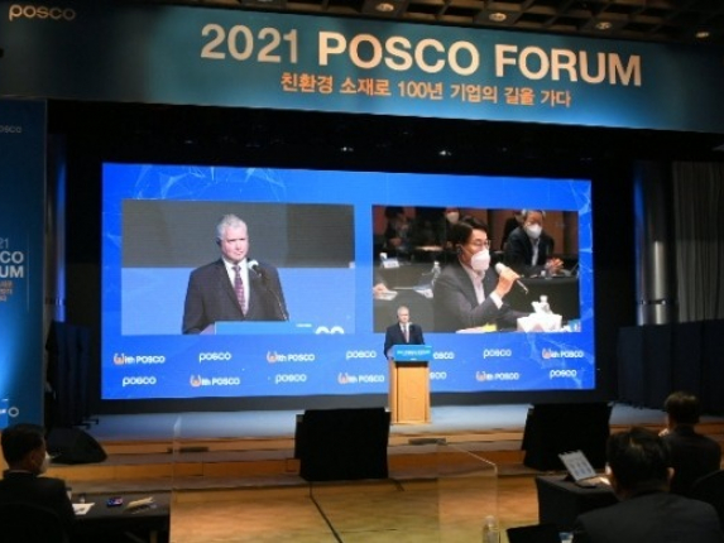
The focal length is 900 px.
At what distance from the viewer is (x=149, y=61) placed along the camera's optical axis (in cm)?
808

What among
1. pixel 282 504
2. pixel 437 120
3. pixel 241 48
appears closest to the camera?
pixel 282 504

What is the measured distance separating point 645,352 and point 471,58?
16.1 feet

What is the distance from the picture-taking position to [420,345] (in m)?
9.49

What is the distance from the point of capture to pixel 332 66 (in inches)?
331

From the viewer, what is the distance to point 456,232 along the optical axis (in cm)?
1131

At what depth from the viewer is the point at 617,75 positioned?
9025 mm

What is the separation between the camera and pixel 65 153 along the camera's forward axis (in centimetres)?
1041

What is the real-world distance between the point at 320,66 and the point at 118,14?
6.15 feet

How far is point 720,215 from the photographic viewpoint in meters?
12.5

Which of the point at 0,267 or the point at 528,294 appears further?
the point at 528,294

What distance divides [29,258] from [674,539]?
656 centimetres

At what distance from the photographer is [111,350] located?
10316mm

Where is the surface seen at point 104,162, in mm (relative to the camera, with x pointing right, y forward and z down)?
(-3028, 10486, -1284)

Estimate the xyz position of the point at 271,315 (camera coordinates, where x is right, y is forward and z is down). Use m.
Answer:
(-1.08, 10.62, 0.52)

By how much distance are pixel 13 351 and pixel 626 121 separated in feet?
20.3

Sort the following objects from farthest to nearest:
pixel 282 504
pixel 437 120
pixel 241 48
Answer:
pixel 437 120 > pixel 241 48 > pixel 282 504

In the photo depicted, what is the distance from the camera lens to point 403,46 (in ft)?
28.1

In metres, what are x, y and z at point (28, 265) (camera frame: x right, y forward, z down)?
(-2.86, 7.65, -0.05)

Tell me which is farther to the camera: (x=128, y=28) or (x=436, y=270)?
(x=436, y=270)

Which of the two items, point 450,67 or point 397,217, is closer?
point 450,67

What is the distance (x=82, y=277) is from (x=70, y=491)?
277 inches

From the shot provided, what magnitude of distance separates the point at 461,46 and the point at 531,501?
4354mm
